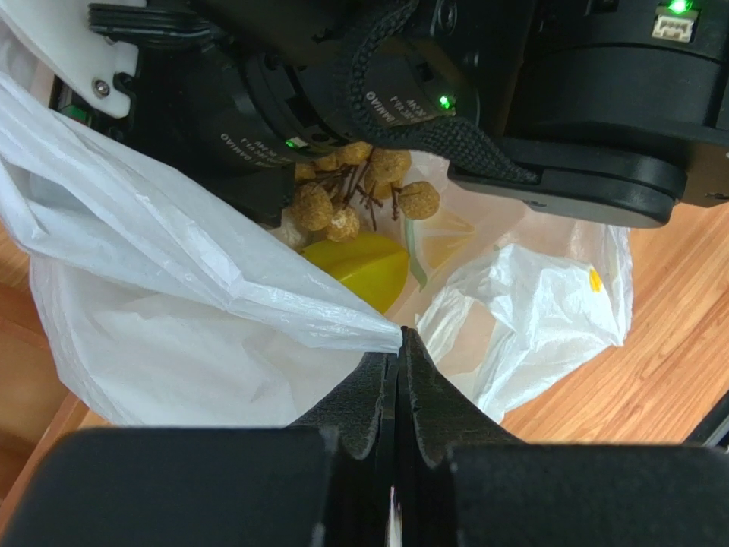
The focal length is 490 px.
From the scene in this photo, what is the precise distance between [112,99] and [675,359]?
0.425 meters

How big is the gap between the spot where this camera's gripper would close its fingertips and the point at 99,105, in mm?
114

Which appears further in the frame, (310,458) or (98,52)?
(98,52)

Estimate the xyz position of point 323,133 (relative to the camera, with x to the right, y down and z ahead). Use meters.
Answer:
(-0.013, -0.046, 0.162)

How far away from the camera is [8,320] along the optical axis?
0.878ft

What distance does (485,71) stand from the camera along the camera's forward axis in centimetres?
11.5

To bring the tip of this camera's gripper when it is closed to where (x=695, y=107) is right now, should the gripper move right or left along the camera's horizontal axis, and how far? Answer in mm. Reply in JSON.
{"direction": "right", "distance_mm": 54}

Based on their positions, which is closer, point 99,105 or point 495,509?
point 495,509

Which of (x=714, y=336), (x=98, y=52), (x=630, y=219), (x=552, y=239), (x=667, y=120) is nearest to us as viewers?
(x=667, y=120)

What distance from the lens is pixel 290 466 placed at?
0.104ft

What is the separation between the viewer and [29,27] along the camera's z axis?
12.9 centimetres

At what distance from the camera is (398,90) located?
0.116 m

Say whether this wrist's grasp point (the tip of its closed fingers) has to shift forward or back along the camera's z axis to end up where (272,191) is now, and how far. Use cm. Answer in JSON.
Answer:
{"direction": "forward", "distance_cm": 6.7}

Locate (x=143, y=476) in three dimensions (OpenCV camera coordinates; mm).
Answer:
(-14, 13, 32)

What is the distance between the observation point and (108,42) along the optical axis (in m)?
0.155

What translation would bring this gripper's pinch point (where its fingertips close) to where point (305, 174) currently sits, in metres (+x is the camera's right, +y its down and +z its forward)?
(-0.040, -0.071, 0.109)

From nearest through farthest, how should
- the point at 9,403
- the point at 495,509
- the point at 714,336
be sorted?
the point at 495,509
the point at 9,403
the point at 714,336

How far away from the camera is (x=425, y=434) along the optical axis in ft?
0.235

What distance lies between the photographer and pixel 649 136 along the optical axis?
0.311 feet

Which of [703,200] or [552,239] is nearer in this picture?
[703,200]

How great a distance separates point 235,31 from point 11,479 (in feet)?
0.976

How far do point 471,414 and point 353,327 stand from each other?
0.053 meters

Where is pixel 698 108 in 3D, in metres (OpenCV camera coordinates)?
(0.065, -0.032, 0.091)

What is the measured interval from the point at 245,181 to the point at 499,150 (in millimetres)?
119

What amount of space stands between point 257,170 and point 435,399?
0.444 feet

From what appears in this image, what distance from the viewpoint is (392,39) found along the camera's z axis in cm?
10.7

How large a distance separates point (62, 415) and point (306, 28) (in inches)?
10.05
